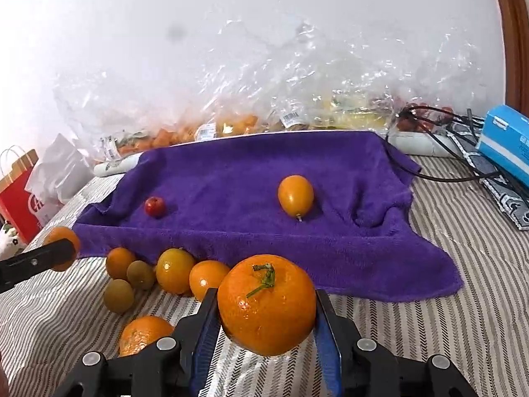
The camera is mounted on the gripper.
Operator: If the image were flipped top to bottom before planning, on which side, left or right, would the purple towel @ (357, 244) appear?
Robot: Right
Operator: If the purple towel @ (357, 244) must leave the photo by the nearest side, which way does it travel, right or left?
Robot: Right
